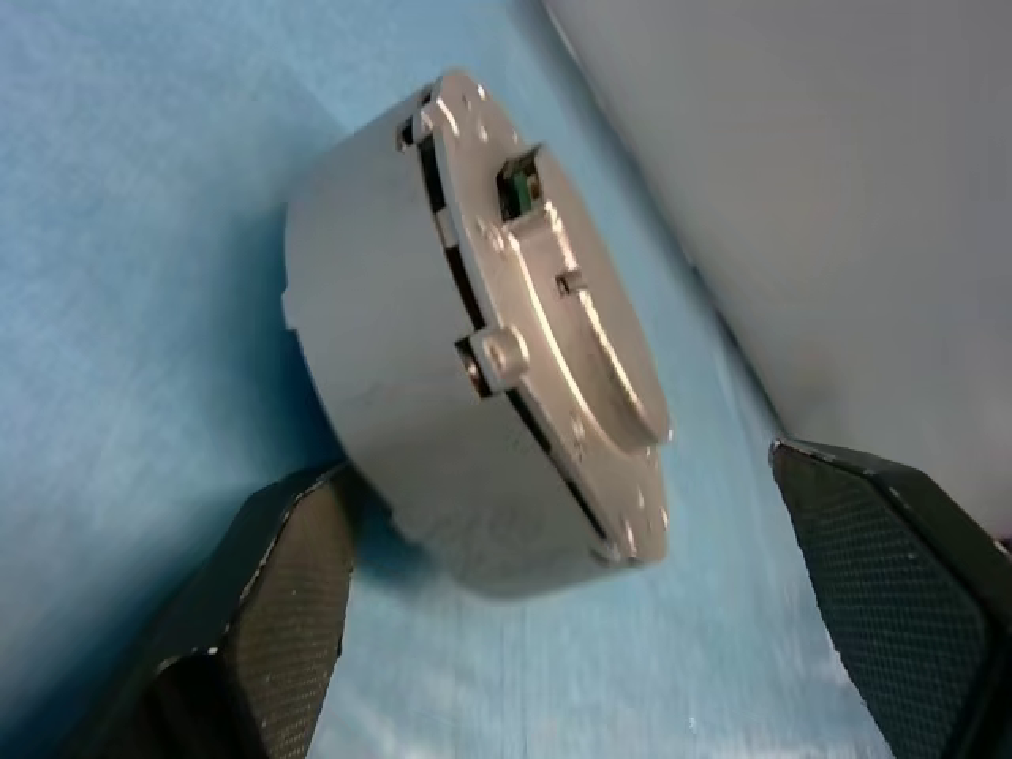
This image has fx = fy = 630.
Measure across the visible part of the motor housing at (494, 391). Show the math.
Real span ≈ 8.0 cm
Edge pixels: (371, 121), (581, 582)
Span in pixels = √((581 − 371)² + (582 − 121)²) = 507 px
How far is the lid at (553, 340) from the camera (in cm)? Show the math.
Real span ≈ 8.3 cm
Edge pixels: (436, 85), (654, 559)
Span in pixels = √((654 − 436)² + (559 − 85)²) = 522 px
Depth = focal length × real span / span in pixels = 630 × 8.3 / 522 = 10.0 cm
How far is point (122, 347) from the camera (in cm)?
7.8
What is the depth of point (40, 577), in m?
0.06
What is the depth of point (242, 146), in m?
0.10
